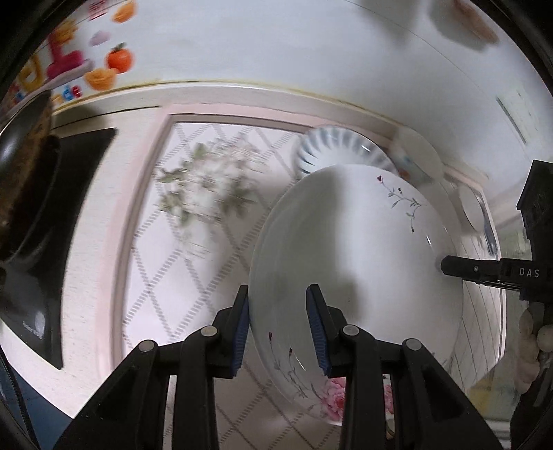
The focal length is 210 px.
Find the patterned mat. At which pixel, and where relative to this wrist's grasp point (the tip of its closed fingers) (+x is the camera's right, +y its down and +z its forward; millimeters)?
(194, 221), offset (-99, -50, 106)

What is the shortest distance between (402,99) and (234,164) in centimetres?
32.4

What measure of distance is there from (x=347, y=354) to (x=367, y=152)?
33.2cm

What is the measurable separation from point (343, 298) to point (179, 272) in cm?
17.1

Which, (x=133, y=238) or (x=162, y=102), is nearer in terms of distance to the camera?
(x=133, y=238)

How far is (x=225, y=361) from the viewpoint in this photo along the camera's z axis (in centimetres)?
6.6

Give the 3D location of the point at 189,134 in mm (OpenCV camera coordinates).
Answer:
(-134, -152, 277)

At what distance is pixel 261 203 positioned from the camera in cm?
26.1

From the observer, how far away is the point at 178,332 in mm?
192

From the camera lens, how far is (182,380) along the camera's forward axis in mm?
48

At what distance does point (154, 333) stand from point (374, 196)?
255mm

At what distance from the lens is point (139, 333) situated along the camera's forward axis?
0.18m

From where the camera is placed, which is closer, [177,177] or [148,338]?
[148,338]

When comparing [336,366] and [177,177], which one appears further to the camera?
[177,177]

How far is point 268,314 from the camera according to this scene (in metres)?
0.11

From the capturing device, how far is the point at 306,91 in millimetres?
300

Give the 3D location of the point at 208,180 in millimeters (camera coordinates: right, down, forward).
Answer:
(-90, -69, 258)

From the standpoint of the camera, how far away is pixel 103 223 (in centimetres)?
20.9

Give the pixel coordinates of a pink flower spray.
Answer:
(335, 399)
